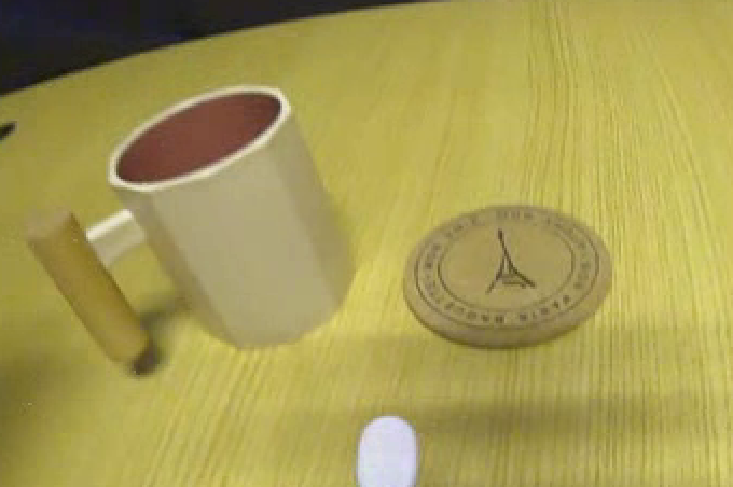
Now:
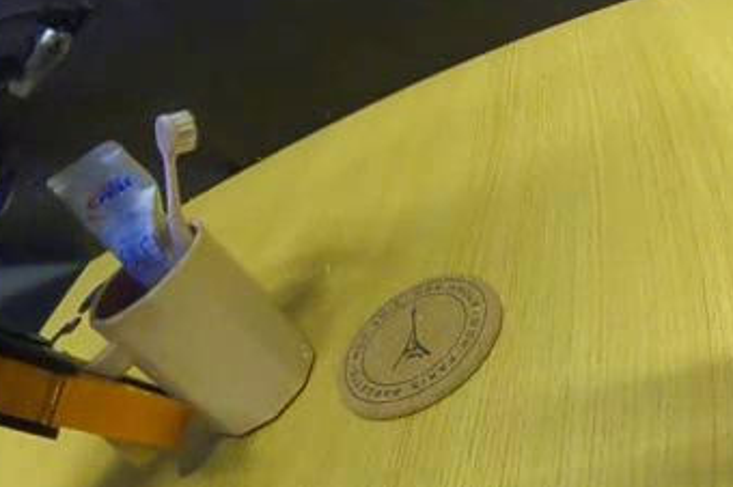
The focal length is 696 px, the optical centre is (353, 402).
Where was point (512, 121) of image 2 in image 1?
[575, 71]
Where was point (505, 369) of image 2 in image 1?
[613, 323]
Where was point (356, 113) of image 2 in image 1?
[365, 13]
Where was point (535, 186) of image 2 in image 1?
[619, 144]
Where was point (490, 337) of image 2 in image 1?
[603, 284]
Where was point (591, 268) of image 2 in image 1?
[701, 244]
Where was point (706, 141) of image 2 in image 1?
out of view
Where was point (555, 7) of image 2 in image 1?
out of view
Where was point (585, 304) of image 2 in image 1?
[701, 278]
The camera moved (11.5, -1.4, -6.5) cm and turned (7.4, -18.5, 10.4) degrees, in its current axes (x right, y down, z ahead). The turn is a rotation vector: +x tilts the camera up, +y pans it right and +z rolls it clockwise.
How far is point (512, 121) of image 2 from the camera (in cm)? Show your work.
In image 1: (575, 71)
Lens distortion: too large to triangulate
Depth by eye ≈ 42.0 cm
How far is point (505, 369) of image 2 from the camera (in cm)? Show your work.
In image 1: (613, 323)
Lens distortion: too large to triangulate
Depth by eye ≈ 28.1 cm
